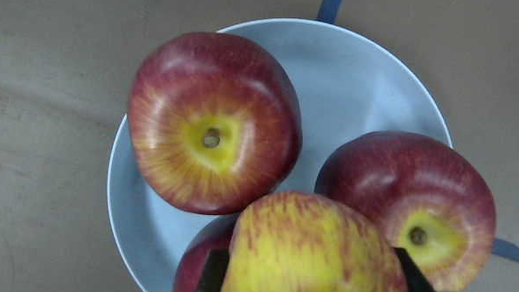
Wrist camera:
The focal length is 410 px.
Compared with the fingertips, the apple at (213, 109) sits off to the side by 4 centimetres to the left.
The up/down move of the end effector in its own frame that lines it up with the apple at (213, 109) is 6 centimetres up.
